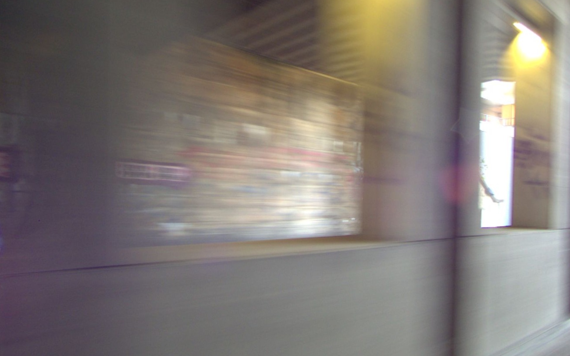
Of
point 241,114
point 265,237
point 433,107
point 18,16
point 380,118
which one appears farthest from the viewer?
point 241,114

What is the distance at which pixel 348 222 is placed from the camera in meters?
3.32

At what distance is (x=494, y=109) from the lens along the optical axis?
391 centimetres

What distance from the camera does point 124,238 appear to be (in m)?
8.08

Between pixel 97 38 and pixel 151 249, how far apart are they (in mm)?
7265

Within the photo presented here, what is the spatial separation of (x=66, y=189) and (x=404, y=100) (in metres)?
6.38

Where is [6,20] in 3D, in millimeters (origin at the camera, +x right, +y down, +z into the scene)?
(-979, -530, 1536)

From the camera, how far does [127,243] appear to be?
8.10 metres

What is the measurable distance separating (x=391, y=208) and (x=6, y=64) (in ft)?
7.80

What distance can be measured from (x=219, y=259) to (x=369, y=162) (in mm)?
6202

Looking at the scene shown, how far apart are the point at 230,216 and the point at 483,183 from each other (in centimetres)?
667

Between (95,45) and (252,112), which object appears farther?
(252,112)

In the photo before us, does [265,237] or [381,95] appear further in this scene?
[381,95]

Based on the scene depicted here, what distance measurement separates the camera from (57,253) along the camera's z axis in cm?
727

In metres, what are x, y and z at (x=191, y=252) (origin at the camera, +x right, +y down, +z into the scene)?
(-1.97, 1.51, 9.01)

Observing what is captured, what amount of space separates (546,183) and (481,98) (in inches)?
84.1

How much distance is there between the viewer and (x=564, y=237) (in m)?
5.22

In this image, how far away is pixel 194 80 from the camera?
1.78 metres

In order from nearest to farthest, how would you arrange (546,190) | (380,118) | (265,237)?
1. (265,237)
2. (380,118)
3. (546,190)

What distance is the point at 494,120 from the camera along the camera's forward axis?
153 inches

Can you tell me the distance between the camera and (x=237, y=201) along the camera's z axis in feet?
32.4

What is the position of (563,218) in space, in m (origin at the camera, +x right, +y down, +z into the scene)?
(3.81, 0.54, 6.05)

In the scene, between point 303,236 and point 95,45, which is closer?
point 95,45
